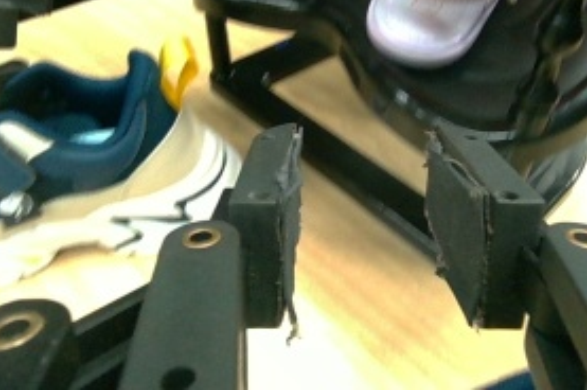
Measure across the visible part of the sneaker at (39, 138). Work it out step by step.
Actual size ≈ 10.1 cm
Endpoints: (23, 64), (64, 246)
Size in the image = √((64 − 23)² + (246 − 64)²) = 187 px
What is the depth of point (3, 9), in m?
0.211
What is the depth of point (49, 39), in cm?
45.6
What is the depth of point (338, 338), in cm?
23.0
